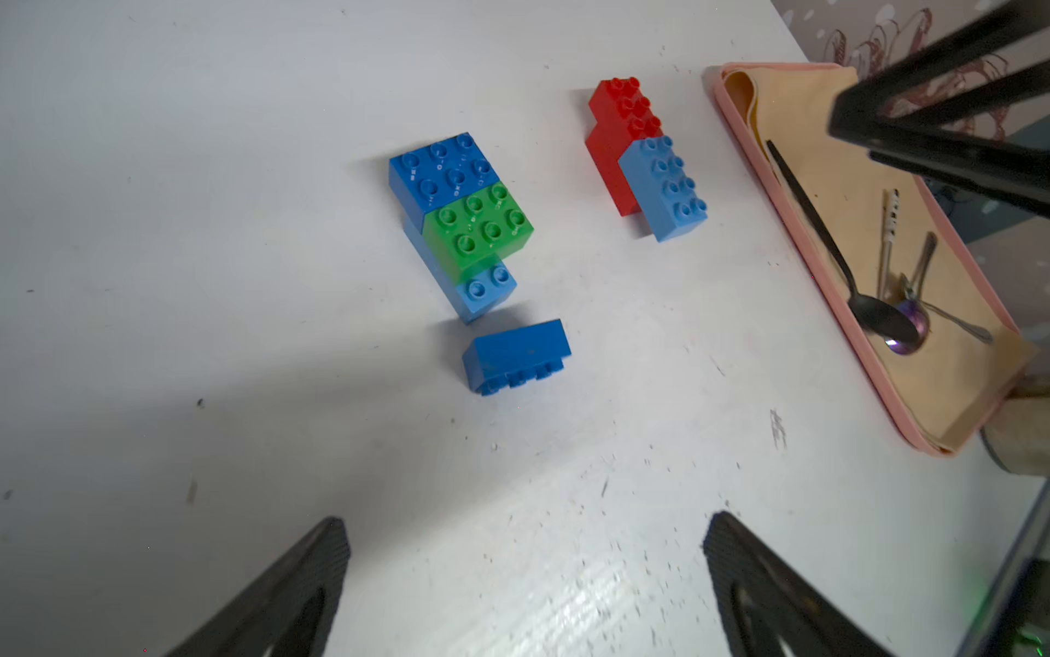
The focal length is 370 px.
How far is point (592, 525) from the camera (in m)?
0.196
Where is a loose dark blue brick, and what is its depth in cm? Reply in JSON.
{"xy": [517, 355], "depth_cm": 17.8}
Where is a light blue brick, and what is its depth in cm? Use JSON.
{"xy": [641, 152], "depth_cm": 24.4}
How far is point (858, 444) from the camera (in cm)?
28.5
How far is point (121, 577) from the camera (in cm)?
13.3
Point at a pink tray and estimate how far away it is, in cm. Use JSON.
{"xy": [732, 113], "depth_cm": 35.1}
